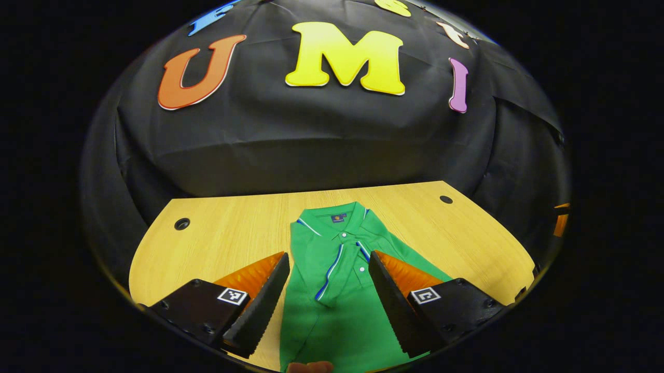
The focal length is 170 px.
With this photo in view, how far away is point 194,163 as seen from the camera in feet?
1.173

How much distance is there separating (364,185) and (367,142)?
0.160 m

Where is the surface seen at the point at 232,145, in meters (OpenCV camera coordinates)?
(-0.260, -0.133, 0.366)

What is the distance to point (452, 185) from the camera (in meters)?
0.603

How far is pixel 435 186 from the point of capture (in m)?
0.522

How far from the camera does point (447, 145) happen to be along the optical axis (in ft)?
1.566

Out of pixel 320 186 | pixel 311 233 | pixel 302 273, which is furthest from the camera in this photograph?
pixel 320 186

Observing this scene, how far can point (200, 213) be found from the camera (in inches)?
13.57

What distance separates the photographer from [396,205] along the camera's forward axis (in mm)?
411

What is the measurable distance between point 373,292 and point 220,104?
0.563 meters

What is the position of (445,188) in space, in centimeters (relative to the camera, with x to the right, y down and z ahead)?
(42.1, -0.4, 50.9)

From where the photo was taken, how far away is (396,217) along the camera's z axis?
367 mm

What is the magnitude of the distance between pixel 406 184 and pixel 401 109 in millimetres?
281

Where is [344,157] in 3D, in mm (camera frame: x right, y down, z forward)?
(38, -102, 449)

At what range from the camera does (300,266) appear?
23.2 cm

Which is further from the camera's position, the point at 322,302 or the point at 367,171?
the point at 367,171

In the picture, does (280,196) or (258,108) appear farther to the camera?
(280,196)

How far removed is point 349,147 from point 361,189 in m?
0.147

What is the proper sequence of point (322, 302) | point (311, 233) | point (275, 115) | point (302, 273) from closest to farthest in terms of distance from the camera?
1. point (322, 302)
2. point (302, 273)
3. point (311, 233)
4. point (275, 115)

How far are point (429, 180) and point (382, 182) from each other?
21.1 centimetres

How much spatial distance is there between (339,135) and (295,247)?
319mm

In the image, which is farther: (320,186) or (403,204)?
(320,186)

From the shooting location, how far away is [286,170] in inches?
17.27
